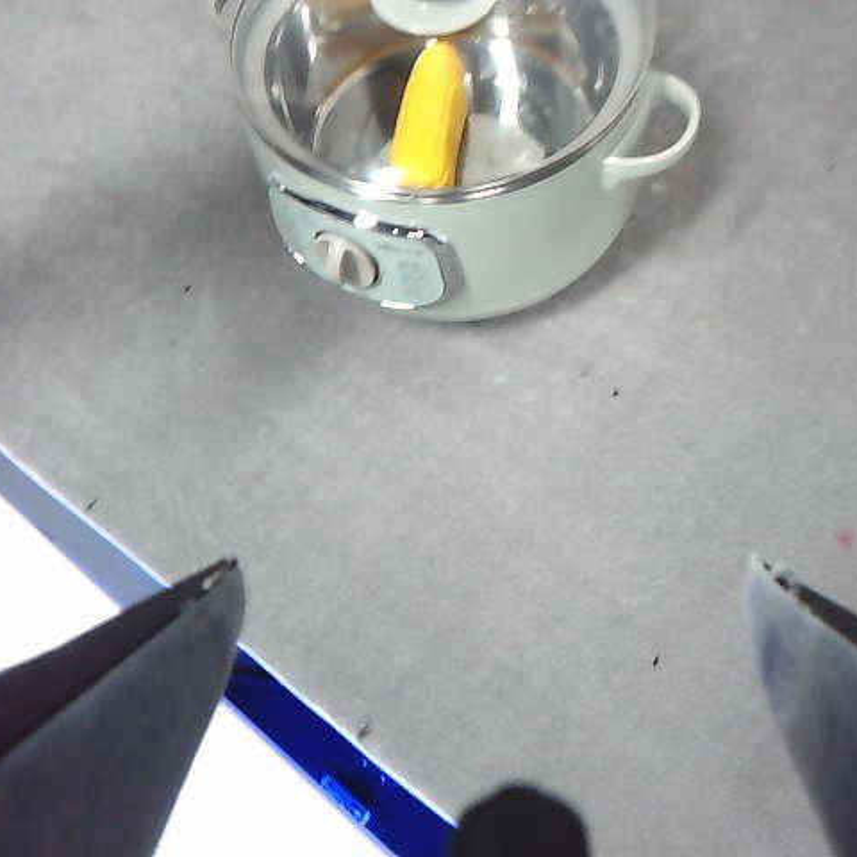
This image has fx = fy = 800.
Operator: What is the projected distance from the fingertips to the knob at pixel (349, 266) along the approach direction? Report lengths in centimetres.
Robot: 34.5 centimetres forward.
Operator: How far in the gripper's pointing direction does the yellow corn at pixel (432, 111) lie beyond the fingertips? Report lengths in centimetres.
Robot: I'd say 42.9 centimetres.
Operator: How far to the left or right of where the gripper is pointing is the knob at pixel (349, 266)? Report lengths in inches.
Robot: Best guess: 3.5 inches left.
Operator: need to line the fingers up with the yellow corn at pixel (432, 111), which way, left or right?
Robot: I'd say left.
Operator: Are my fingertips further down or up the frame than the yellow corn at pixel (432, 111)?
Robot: In the frame, the fingertips appear further down.
